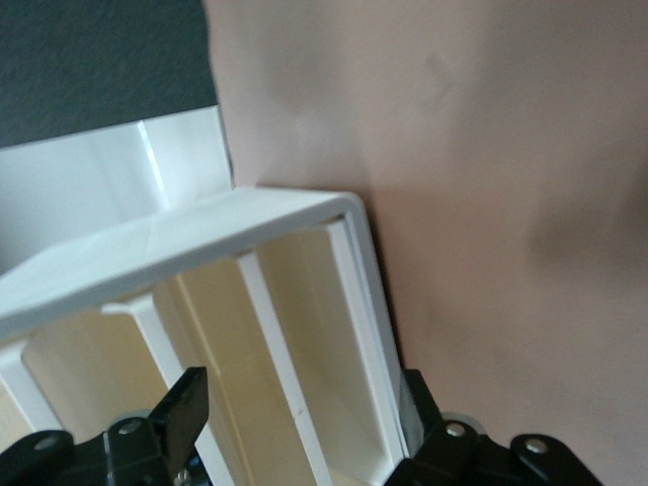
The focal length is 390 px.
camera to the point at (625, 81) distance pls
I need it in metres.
I'd estimate 0.116 metres.
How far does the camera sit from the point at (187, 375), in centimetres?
Around 14.6 centimetres.
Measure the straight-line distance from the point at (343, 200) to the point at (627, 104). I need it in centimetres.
Roughly 17.2 centimetres.
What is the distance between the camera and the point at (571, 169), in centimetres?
Maybe 13.9 centimetres.
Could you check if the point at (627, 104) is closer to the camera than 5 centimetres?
No
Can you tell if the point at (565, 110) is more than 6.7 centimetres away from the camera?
Yes
